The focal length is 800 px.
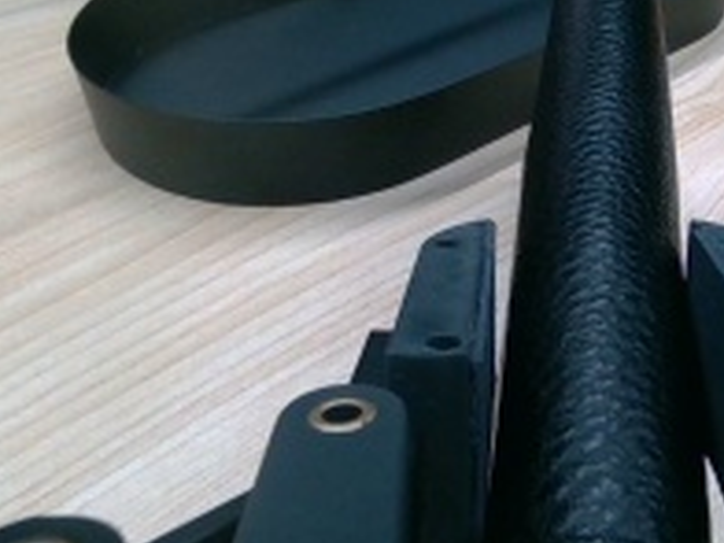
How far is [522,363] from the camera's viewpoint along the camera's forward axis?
9.0 centimetres

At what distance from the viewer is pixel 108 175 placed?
0.919 feet

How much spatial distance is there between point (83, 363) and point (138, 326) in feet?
0.05

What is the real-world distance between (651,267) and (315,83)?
24.1 centimetres

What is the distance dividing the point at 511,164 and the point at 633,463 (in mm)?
202

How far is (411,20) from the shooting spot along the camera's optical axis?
0.35 metres

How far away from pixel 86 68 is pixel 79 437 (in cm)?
14.5

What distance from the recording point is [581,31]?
0.16 m

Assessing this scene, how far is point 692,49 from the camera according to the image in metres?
0.32

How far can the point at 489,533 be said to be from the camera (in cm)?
7.8

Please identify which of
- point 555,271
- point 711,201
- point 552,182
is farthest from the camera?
point 711,201

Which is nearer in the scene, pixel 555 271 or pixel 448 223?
pixel 555 271

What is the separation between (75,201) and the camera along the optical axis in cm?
27.1

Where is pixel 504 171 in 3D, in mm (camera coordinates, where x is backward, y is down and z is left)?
(-264, -33, -48)

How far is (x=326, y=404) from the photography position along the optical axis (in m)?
0.07

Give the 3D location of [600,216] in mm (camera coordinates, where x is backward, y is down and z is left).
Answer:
(-103, -7, -32)

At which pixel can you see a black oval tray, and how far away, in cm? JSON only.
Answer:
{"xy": [230, 149], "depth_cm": 24.8}

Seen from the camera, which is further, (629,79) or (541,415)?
(629,79)
